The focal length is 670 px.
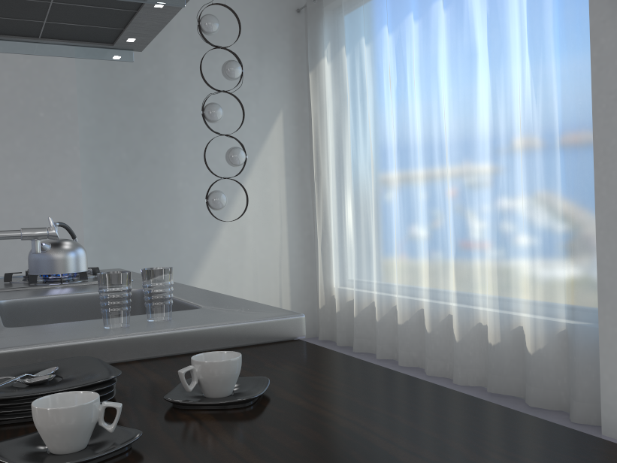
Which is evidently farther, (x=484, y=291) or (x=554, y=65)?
(x=484, y=291)

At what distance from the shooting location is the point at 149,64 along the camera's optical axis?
18.5 feet

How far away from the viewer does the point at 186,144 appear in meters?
5.77

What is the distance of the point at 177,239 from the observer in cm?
574

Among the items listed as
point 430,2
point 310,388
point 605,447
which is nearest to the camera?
point 605,447

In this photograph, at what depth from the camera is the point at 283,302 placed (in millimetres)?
6184

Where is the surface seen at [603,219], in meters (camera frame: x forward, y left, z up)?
(3.21, -1.43, 0.06)

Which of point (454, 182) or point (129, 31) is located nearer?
point (129, 31)

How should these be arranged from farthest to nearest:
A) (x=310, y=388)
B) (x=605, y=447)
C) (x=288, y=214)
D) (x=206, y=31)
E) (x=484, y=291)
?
(x=288, y=214) → (x=206, y=31) → (x=484, y=291) → (x=310, y=388) → (x=605, y=447)

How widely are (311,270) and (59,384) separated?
5336 mm

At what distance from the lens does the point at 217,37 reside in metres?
5.90

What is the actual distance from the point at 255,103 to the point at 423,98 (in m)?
1.99

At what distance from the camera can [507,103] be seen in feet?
12.7

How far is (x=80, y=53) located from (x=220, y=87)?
8.67ft

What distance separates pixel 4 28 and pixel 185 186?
2.81 meters

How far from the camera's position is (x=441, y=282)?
4511 mm

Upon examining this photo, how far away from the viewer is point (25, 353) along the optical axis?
1.27 metres

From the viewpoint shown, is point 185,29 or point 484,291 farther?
point 185,29

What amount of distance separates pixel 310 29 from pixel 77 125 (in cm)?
239

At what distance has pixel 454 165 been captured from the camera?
14.0 feet

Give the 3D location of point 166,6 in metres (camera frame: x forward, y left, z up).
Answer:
(2.77, 0.59, 0.93)

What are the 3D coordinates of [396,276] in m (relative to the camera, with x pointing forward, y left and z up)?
(4.93, -0.65, -0.33)

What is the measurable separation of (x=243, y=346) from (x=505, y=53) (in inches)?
120
